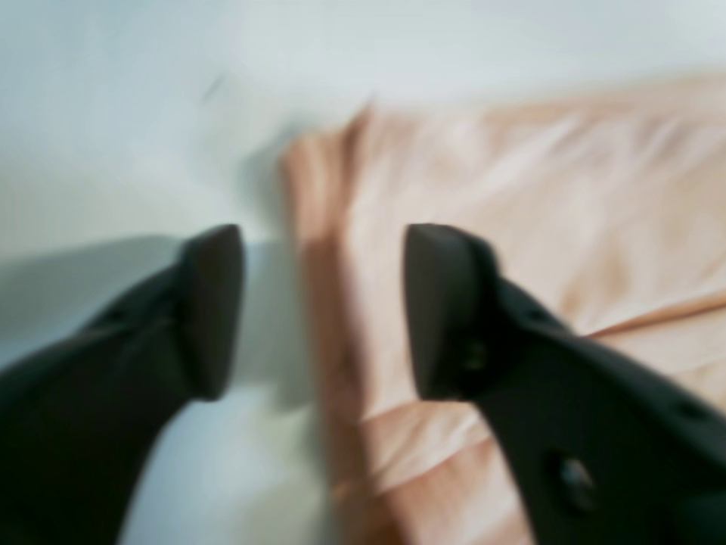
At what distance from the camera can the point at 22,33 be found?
10.3 centimetres

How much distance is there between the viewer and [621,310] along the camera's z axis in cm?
18.2

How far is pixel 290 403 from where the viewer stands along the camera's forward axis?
0.136m

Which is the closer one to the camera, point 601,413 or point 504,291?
point 601,413

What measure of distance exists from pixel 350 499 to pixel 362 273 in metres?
0.080

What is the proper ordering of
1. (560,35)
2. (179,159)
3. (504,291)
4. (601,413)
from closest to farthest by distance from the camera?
(601,413) < (504,291) < (179,159) < (560,35)

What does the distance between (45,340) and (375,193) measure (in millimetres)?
110

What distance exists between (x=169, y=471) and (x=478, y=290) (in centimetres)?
11.0

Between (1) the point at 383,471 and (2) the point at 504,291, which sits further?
(1) the point at 383,471

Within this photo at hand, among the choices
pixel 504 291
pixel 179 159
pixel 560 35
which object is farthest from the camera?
pixel 560 35

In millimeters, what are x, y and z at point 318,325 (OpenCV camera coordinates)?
(-15, 18, 137)

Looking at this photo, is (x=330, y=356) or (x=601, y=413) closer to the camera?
(x=601, y=413)

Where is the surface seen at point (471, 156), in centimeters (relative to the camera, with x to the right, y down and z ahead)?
(3.9, -4.2, 15.3)

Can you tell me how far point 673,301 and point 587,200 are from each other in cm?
6.7

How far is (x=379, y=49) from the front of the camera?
0.451 ft

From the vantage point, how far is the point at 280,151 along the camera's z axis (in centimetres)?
12.9

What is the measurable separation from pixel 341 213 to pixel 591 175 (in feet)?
0.355

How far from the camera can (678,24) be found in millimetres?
188

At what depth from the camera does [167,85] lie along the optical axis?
11.6 centimetres

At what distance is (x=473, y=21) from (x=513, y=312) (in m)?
0.119

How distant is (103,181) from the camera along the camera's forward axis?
0.368 ft

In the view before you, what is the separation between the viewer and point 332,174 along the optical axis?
13.5 centimetres

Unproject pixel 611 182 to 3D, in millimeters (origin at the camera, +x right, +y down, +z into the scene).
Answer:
(102, -37, 177)
